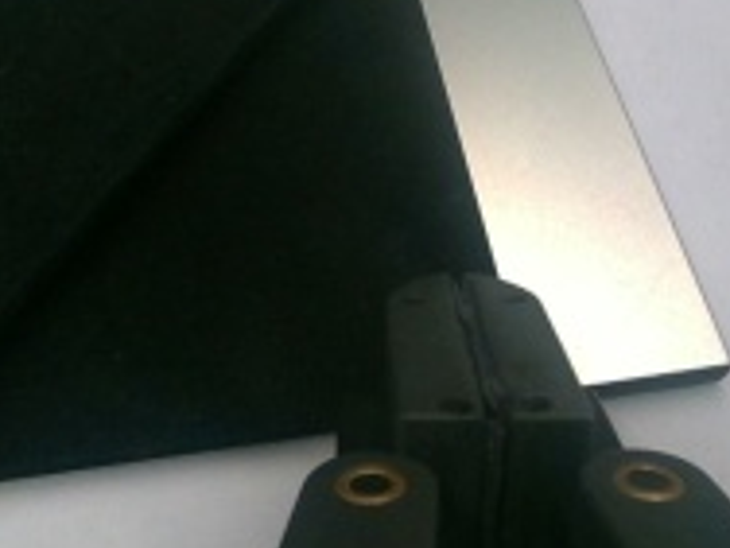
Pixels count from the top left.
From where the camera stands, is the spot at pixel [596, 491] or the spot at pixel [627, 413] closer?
the spot at pixel [596, 491]
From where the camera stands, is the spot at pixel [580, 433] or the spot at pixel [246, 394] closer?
the spot at pixel [580, 433]
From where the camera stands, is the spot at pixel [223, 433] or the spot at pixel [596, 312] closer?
the spot at pixel [223, 433]
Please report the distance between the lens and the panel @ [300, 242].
11 cm
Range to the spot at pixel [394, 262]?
11 cm
